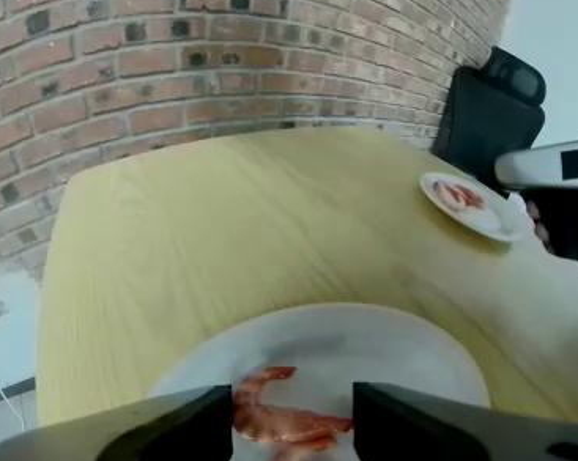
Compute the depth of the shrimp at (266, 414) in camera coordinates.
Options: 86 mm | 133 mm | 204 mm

86 mm

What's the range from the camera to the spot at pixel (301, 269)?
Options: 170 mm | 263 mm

170 mm

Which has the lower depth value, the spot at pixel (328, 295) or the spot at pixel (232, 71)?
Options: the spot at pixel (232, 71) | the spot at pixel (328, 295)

the spot at pixel (328, 295)

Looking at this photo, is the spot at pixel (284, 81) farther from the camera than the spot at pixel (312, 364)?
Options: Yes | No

Yes

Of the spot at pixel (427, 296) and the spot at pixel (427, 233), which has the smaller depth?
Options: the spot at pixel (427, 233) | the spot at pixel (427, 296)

the spot at pixel (427, 296)

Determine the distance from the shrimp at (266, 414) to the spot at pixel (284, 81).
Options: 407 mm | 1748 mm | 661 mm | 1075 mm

661 mm

